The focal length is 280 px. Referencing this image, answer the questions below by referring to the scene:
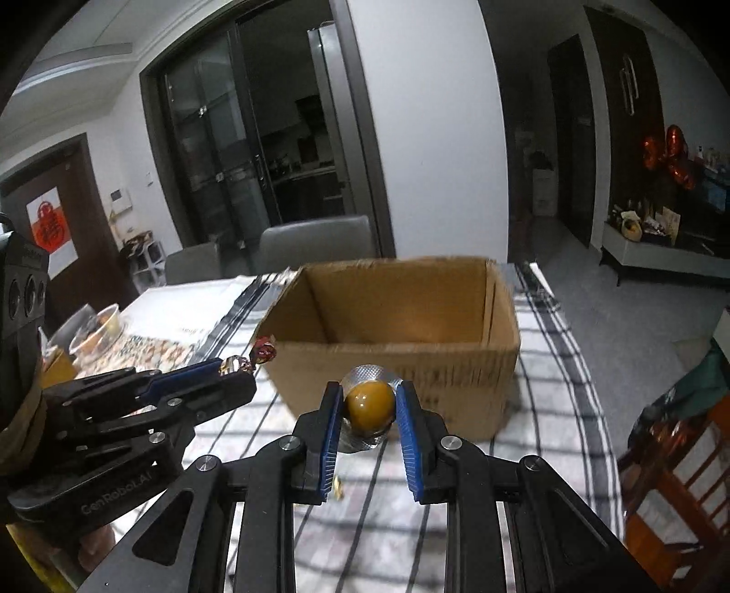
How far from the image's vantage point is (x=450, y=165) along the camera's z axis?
112.7 cm

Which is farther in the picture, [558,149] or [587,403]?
[558,149]

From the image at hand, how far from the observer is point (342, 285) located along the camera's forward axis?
35.4cm

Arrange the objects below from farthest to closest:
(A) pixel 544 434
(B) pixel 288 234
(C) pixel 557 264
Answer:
(C) pixel 557 264 → (B) pixel 288 234 → (A) pixel 544 434

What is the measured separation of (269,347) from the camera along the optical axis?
14.7cm

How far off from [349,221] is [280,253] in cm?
22.2

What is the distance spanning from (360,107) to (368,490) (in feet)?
4.542

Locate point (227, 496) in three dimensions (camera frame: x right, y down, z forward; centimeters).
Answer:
(-4.0, 5.2, 6.1)

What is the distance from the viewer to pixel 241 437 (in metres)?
0.329

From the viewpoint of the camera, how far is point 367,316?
0.378m

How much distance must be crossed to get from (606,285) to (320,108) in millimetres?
3580

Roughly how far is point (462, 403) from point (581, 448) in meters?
0.174

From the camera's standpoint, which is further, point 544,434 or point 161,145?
point 161,145

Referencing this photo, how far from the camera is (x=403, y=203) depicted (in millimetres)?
1298

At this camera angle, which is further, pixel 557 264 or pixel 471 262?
pixel 557 264

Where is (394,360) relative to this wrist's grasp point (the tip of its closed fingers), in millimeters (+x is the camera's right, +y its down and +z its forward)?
(18, -2, 80)

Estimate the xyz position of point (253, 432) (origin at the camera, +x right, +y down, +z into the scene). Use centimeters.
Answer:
(-15.7, 16.0, 33.5)

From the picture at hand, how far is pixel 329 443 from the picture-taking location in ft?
0.268

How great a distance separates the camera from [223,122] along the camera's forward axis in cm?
125.6

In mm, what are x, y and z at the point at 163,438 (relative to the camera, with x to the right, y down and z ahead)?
(-73, 44, 72)

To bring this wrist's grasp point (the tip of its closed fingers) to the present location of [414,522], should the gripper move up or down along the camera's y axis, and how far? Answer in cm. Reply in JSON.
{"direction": "down", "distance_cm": 16.4}

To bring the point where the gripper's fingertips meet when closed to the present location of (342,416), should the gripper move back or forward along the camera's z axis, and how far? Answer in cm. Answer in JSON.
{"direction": "back", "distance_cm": 2.3}

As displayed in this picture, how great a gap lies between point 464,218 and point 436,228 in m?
0.149

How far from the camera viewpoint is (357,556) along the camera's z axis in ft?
0.631

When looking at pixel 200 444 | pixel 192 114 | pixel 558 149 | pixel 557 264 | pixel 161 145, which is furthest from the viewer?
pixel 558 149

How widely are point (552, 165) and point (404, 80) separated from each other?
102.89 inches

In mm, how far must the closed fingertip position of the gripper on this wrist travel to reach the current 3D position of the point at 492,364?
111
